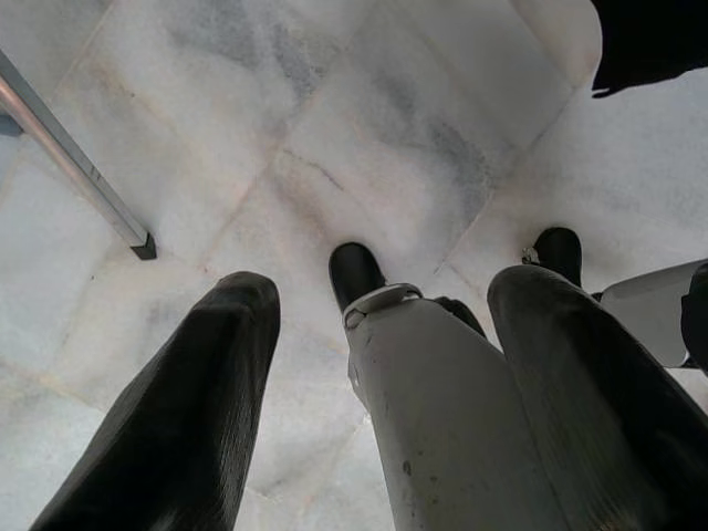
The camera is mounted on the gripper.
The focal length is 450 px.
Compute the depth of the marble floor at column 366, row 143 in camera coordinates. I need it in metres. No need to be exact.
The marble floor at column 366, row 143 sits about 0.62m away.

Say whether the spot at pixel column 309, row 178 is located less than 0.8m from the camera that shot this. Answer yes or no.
Yes

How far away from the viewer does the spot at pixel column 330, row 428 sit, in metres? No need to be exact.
Around 0.66m.

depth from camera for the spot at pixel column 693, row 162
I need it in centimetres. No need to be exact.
Close to 65cm.

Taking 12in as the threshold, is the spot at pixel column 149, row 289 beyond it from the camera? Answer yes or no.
Yes

